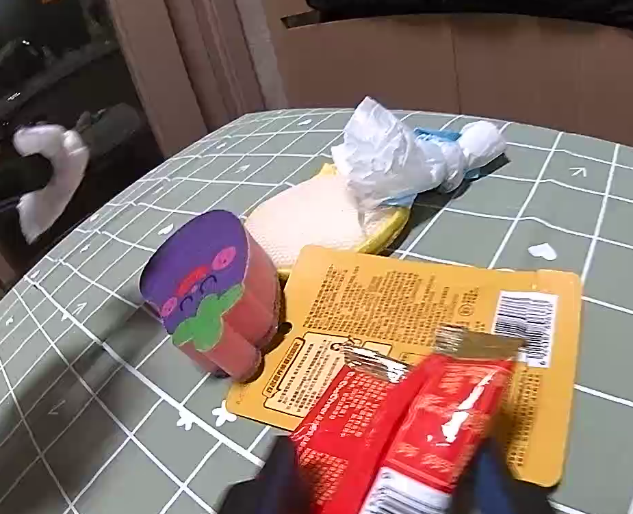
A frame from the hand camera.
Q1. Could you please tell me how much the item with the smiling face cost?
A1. I'm sorry, but I can't tell its price from a photo.

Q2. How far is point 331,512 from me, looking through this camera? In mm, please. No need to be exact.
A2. 93 mm

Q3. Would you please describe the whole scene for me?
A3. Several small items are gathered on a table with a patterned covering, including shiny printed packaging, an object with a cartoon face, a pale pad and a crumpled bundle of plastic or paper. Part of the gripper shows at the bottom edge, and there is a brown surface and a dark area in the background.

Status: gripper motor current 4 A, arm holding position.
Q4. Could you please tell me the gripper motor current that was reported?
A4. The reported gripper motor current is 4 A.

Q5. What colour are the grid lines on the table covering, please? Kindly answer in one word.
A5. White

